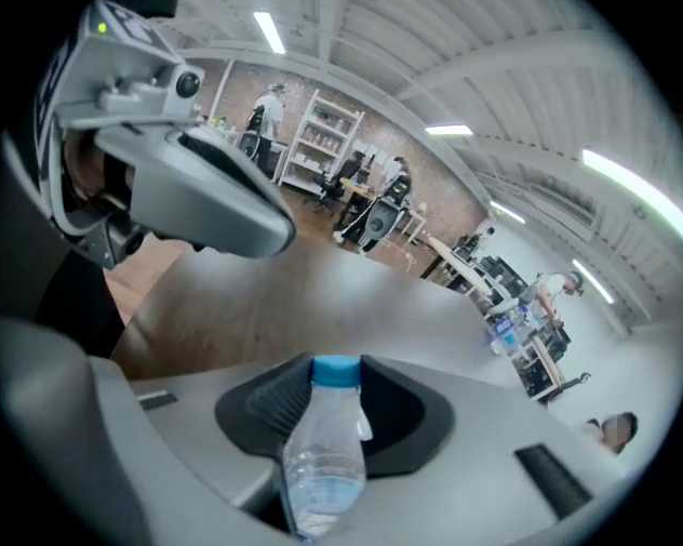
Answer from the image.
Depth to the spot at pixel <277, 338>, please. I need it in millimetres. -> 218 millimetres.
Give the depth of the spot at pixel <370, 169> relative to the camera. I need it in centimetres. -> 220.5 centimetres.
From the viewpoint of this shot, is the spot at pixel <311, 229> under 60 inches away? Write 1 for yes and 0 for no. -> 0
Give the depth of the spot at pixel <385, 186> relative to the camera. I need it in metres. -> 1.795 metres.
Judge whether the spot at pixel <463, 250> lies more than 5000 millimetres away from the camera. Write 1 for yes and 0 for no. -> 0
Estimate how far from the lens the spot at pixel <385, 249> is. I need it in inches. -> 126.7 inches.
